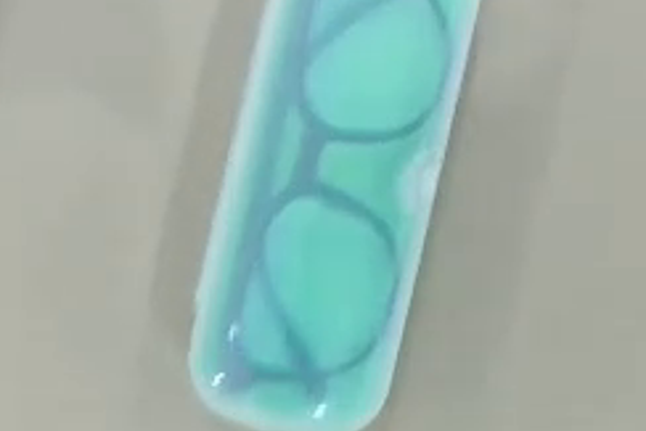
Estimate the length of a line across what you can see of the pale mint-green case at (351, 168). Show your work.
True span ≈ 6.1 cm
Edge pixels: (234, 140), (435, 188)
Apparent span = √((435 - 234)² + (188 - 140)²) = 207 px
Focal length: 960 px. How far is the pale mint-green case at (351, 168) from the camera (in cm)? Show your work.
Depth = focal length · true span / apparent span = 960 · 6.1 / 207 = 28.3 cm
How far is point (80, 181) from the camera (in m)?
0.285
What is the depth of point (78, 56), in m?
0.281
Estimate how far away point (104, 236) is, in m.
0.288
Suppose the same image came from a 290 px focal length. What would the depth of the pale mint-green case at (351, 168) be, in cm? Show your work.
Depth = focal length · true span / apparent span = 290 · 6.1 / 207 = 8.5 cm
